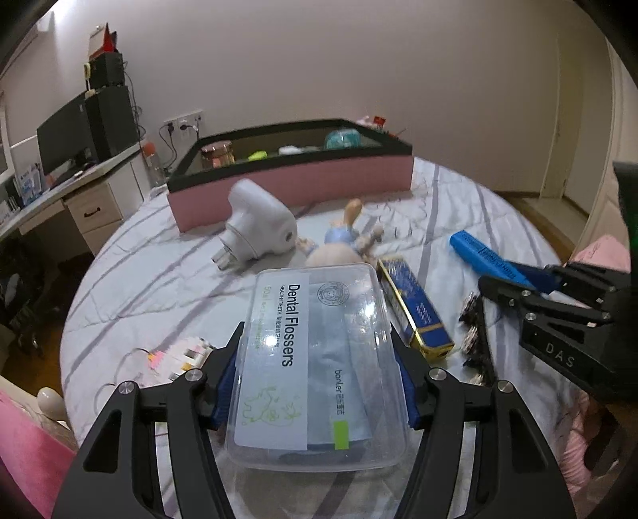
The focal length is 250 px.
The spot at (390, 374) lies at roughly 78 millimetres from the camera.
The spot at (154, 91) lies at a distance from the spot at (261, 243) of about 1432 millimetres.
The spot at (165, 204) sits 292 millimetres from the camera.
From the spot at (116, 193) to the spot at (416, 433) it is 1190 millimetres.
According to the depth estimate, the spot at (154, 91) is 886 millimetres from the camera.
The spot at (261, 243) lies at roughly 180 millimetres from the camera.
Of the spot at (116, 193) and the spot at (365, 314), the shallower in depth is the spot at (365, 314).
